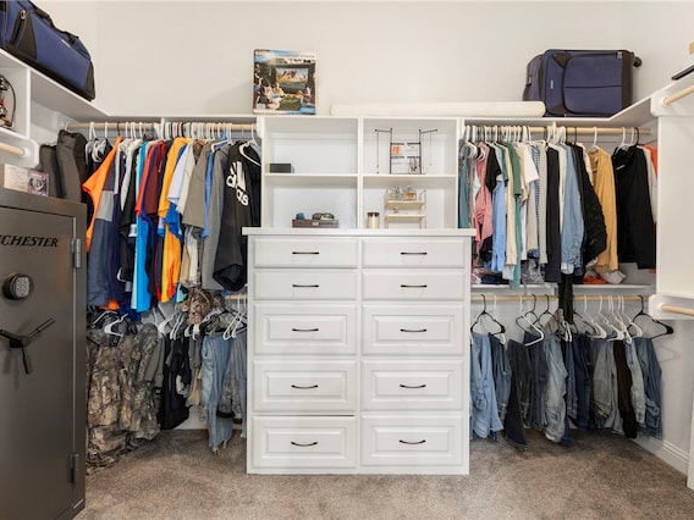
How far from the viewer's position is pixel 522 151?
7.05ft

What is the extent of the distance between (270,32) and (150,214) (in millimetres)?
1514

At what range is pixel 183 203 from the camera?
6.80ft

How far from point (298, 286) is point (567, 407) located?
1.72 metres

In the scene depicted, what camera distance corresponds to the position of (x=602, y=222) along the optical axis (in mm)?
2071

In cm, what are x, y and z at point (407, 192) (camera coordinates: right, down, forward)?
(39, -44, 241)

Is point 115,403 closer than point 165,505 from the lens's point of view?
No

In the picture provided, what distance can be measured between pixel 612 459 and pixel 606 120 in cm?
200

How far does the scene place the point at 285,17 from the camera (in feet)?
8.53

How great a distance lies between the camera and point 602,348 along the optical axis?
2.19 meters

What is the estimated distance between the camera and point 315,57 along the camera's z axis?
235 cm

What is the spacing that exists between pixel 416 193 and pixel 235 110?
1373mm

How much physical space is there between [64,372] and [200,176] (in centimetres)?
115

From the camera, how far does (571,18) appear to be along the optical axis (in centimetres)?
256

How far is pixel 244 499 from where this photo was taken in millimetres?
1790

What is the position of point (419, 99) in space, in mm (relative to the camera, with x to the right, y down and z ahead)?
(509, -1118, 2605)

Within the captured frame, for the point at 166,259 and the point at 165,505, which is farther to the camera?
the point at 166,259

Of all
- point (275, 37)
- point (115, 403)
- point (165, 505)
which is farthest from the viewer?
point (275, 37)

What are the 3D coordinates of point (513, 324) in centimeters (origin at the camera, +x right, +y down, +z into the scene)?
(113, 43, 251)

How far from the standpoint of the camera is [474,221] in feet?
7.10

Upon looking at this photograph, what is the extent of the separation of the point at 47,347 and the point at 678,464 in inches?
118

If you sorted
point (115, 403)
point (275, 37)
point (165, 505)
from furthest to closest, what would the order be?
point (275, 37)
point (115, 403)
point (165, 505)

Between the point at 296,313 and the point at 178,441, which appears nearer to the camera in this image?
the point at 296,313
